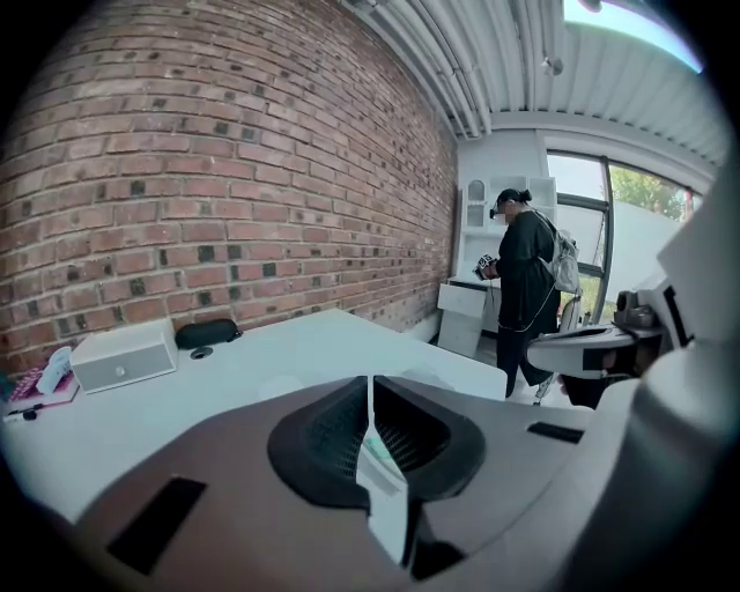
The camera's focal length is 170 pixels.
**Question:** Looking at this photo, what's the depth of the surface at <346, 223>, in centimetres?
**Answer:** Seen from the camera, the surface at <346, 223> lies at a depth of 69.2 cm.

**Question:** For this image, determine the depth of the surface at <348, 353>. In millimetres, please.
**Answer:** The surface at <348, 353> lies at roughly 397 mm from the camera.

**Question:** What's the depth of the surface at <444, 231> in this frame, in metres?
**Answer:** From the viewpoint of this photo, the surface at <444, 231> is 1.677 m away.

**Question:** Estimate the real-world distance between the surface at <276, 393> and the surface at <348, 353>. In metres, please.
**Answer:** From the surface at <276, 393> to the surface at <348, 353> it is 0.230 m.

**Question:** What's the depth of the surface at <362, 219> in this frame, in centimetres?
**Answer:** The surface at <362, 219> is at a depth of 75.8 cm.

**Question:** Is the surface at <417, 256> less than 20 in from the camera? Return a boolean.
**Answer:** false

